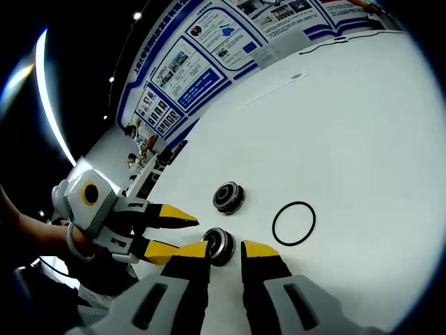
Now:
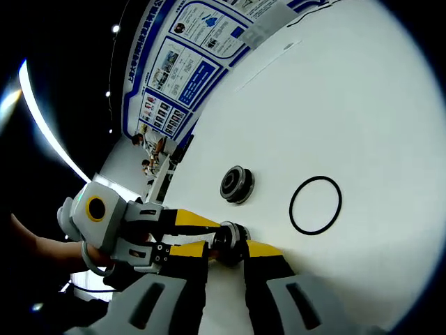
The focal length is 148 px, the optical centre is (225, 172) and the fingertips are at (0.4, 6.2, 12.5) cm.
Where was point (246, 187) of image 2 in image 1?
[237, 201]
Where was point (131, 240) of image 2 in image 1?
[114, 230]
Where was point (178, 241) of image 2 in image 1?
[157, 235]
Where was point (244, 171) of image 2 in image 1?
[238, 187]
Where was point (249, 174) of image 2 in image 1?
[241, 191]
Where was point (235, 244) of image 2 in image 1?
[223, 248]
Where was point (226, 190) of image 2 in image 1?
[219, 201]
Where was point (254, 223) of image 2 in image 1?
[239, 232]
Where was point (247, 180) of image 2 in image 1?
[239, 195]
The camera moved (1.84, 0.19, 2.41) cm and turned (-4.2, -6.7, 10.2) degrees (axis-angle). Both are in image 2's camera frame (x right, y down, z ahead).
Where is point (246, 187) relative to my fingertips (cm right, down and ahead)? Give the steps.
Match in image 1: (237, 201)
Lens distortion: small
With the camera's turn undone = (237, 201) rotated by (4.2, 6.7, -10.2) degrees = (258, 186)
Disparity in x = 258 - 246 = 12 px
Pixels from centre = 258 - 225 = 33 px
Depth = (focal length * move right - pixels from centre * move ahead) / disparity = (148 * 1.84 - 33 * 2.41) / 12 = (272.32 - 79.53) / 12 = 192.79 / 12 = 16.1 cm
Right of the camera = (x - centre x) * depth / focal length = (246 - 225) * 16.1 / 148 = 2.3 cm
Down from the camera = (y - centre y) * depth / focal length = (187 - 172) * 16.1 / 148 = 1.6 cm
From the fingertips = (right, down, depth) - fingertips = (2.3, 1.6, 16.1) - (0.4, 6.2, 12.5) = (1.9, -4.6, 3.6) cm
Between the fingers? no
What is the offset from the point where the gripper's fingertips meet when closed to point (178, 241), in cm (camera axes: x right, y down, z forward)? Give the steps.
Match in image 1: (157, 235)
Lens distortion: too large to triangulate
Estimated depth: about 27.3 cm
Right of the camera: about -9.9 cm
Down from the camera: about 14.3 cm
From the fingertips = (right, down, depth) - fingertips = (-9.9, 14.3, 27.3) - (0.4, 6.2, 12.5) = (-10.3, 8.1, 14.8) cm
Between the fingers? no
